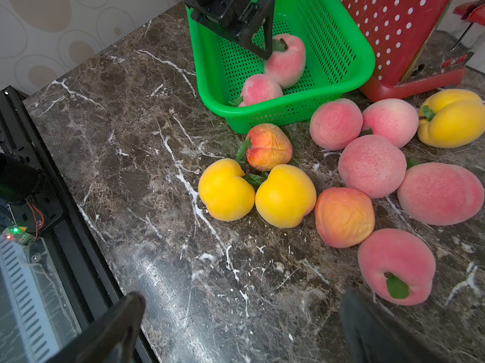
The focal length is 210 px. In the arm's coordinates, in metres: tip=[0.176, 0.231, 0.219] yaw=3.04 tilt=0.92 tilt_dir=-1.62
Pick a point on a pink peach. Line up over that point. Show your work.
Pink peach: at (441, 190)
Spot straight below the gripper: (256, 295)
Error right in the picture: about 0.223 m
Error up in the picture: about 0.106 m
Picture right, in the arm's axes = (cos(yaw), sin(yaw)) = (cos(3.04), sin(3.04)) = (-0.995, 0.101)
Picture up, in the arm's axes = (-sin(yaw), cos(yaw)) = (-0.101, -0.995)
Move = error right * picture right + error up * picture up = 0.223 * (-0.995, 0.101) + 0.106 * (-0.101, -0.995) = (-0.233, -0.083) m
New position = tip + move = (0.176, 0.231) + (-0.233, -0.083) = (-0.057, 0.148) m
Distance to move = sqrt((-0.233)^2 + (-0.083)^2) = 0.247 m
Lined up before the move (within 0.02 m)? 0.247 >= 0.02, so no
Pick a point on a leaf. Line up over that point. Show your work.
Leaf: at (398, 289)
Spot straight below the gripper: (256, 295)
Error right in the picture: about 0.147 m
Error up in the picture: about 0.007 m
Picture right, in the arm's axes = (cos(yaw), sin(yaw)) = (cos(3.04), sin(3.04)) = (-0.995, 0.101)
Picture up, in the arm's axes = (-sin(yaw), cos(yaw)) = (-0.101, -0.995)
Move = error right * picture right + error up * picture up = 0.147 * (-0.995, 0.101) + 0.007 * (-0.101, -0.995) = (-0.147, 0.008) m
New position = tip + move = (0.176, 0.231) + (-0.147, 0.008) = (0.029, 0.239) m
Distance to move = sqrt((-0.147)^2 + 0.008^2) = 0.147 m
Lined up before the move (within 0.02 m)? 0.147 >= 0.02, so no
